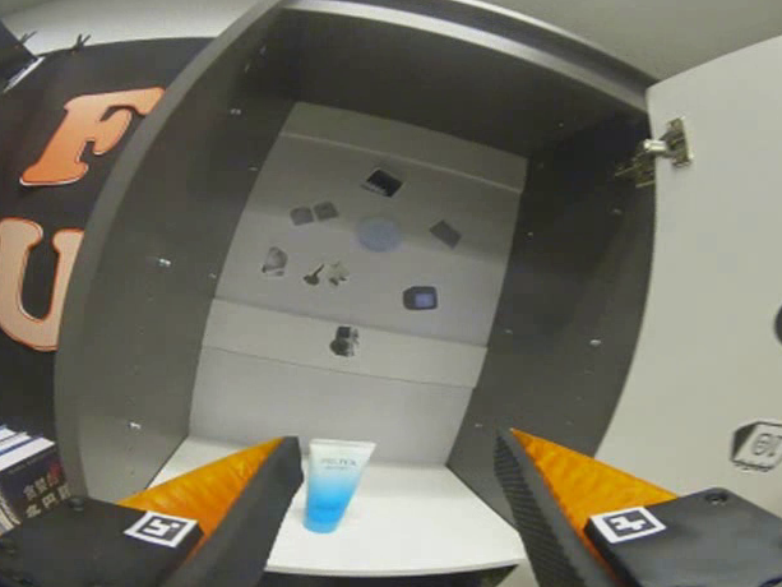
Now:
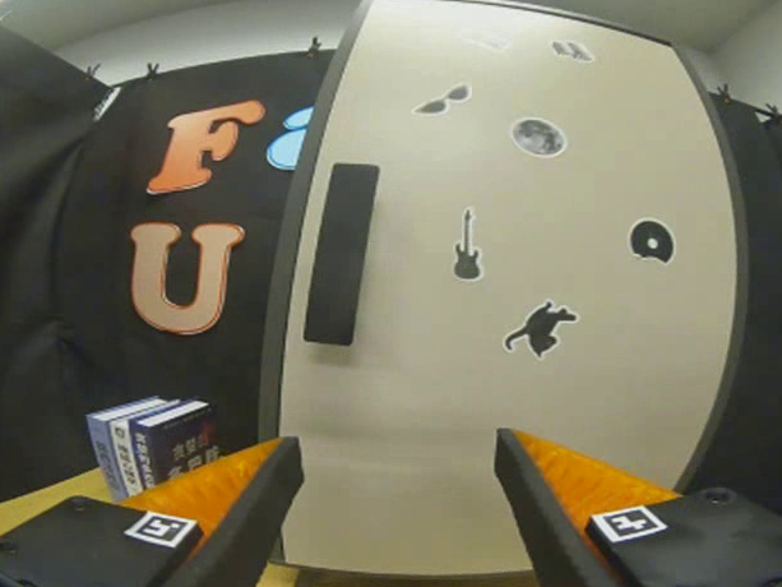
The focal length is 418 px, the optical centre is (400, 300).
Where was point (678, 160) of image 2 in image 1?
moved
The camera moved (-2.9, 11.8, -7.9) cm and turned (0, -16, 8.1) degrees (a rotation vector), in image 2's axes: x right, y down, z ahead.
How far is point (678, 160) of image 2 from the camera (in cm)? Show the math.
Match in image 1: it moved, so can't triangulate
Estimated depth ≈ 30.4 cm
